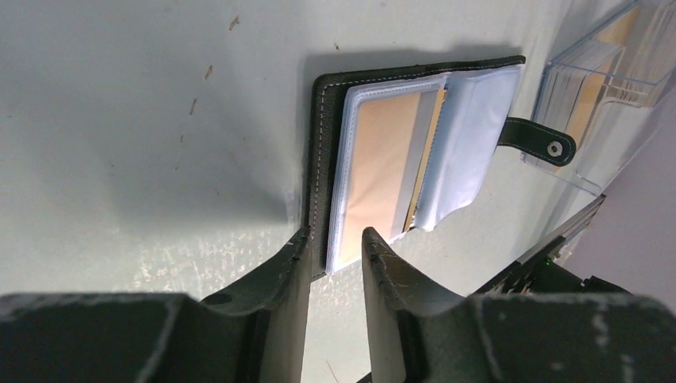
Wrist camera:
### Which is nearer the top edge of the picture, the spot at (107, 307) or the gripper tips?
the gripper tips

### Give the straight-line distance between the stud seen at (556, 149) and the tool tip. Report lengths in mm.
about 159 mm

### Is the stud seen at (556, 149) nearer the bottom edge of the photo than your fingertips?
no

